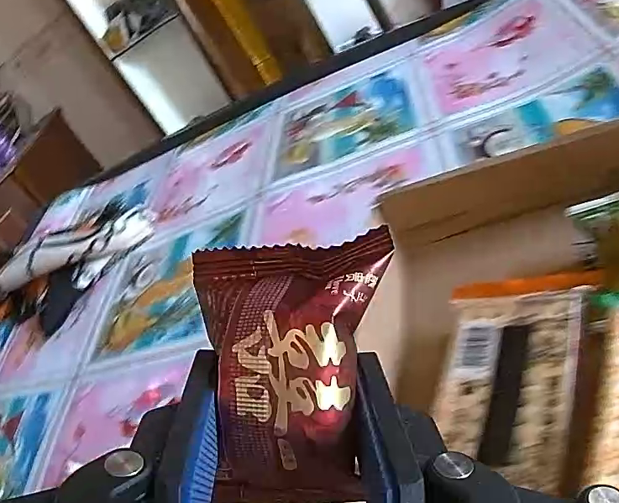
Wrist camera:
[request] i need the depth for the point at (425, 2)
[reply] 144.7cm
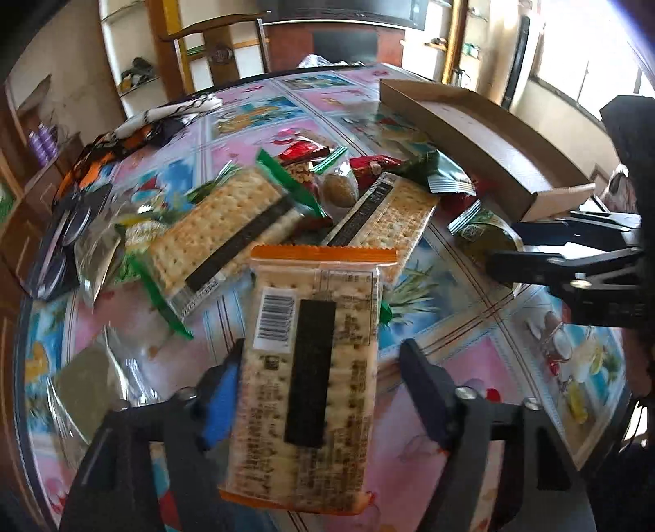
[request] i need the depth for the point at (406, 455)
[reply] 9.3cm
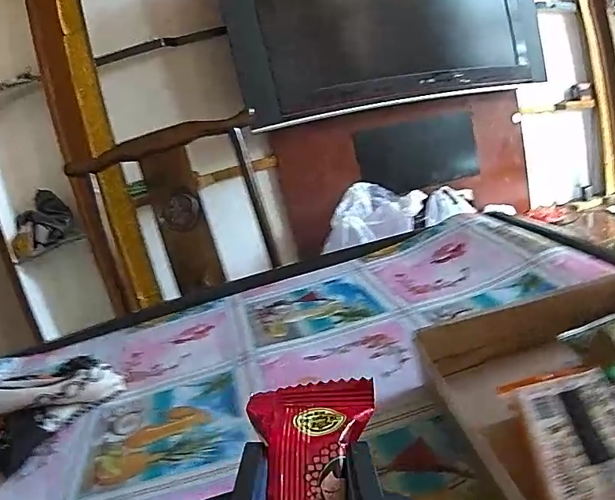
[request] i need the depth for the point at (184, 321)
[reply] 54.5cm
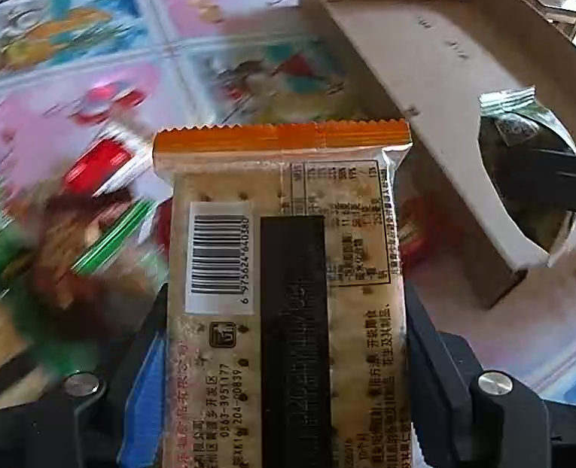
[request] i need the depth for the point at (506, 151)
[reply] 14.3cm
